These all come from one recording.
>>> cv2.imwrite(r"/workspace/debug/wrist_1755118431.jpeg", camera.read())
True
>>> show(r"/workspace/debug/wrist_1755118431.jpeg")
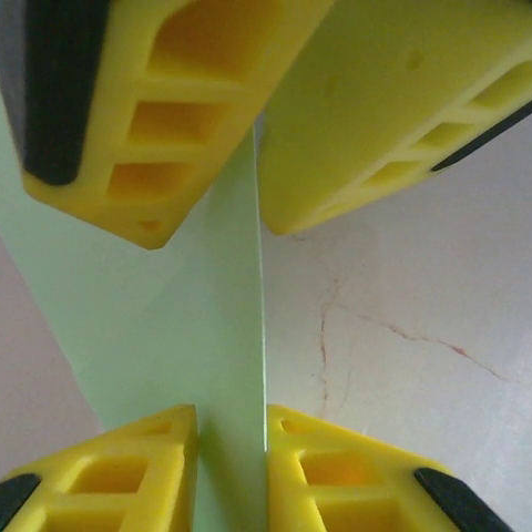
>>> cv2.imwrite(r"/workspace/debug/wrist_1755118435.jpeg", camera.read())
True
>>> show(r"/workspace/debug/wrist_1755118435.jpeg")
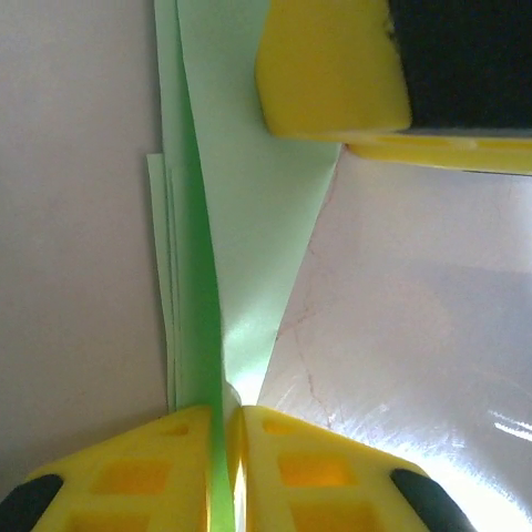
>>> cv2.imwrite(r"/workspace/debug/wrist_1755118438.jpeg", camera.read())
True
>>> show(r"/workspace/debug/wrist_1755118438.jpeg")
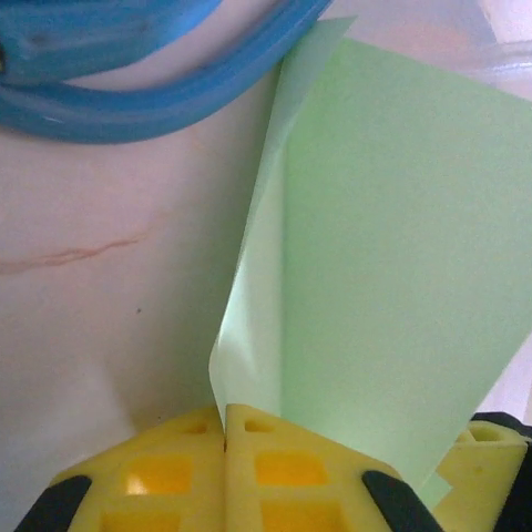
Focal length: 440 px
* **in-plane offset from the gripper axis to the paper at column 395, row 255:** right 4.1cm and up 2.8cm
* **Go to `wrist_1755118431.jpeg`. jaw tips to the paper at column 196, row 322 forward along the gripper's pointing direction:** 3.2cm
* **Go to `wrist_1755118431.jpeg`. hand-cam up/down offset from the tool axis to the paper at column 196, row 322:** up 0.6cm
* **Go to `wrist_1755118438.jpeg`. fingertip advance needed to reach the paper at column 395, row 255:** 2.7cm
